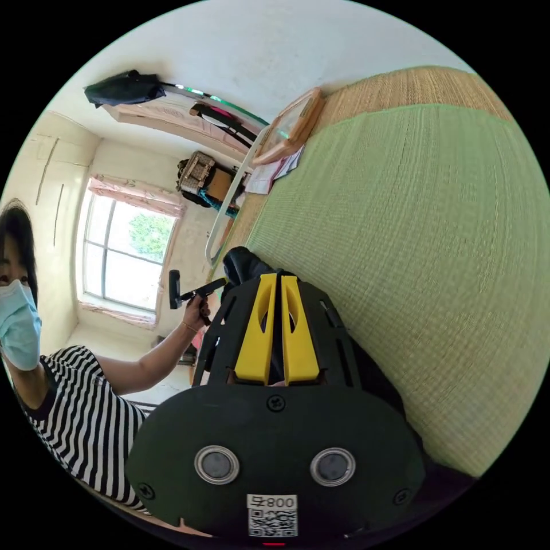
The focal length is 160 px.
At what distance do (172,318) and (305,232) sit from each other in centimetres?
348.9

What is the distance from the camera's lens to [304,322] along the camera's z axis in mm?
80

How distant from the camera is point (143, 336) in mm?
2585

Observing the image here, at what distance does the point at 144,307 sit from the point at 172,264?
1.26 m

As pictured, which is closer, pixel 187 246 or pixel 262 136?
pixel 262 136

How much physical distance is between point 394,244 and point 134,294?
3.84 m

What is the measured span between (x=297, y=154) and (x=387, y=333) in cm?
50.6

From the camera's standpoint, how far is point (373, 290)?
17.6cm

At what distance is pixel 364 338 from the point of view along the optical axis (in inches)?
6.69

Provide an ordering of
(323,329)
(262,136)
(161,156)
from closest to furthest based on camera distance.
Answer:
(323,329) < (262,136) < (161,156)

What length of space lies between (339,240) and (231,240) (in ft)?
1.86

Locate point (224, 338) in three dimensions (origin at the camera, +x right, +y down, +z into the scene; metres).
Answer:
(-0.025, 0.028, 0.070)

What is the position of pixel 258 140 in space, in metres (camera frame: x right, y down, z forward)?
(-0.095, -0.681, 0.620)

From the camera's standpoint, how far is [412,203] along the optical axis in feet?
0.47

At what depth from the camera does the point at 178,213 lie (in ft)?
7.01

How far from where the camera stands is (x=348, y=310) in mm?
198

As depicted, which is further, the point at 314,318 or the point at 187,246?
the point at 187,246

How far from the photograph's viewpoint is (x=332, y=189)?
0.876 ft

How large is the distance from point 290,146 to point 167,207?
2485mm

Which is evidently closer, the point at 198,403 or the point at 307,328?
the point at 198,403

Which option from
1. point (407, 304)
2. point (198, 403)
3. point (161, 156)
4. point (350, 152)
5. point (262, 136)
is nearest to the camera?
point (198, 403)

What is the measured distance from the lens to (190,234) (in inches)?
94.62

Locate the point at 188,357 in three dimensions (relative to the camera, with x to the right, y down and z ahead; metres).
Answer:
(-1.876, 1.673, 2.858)
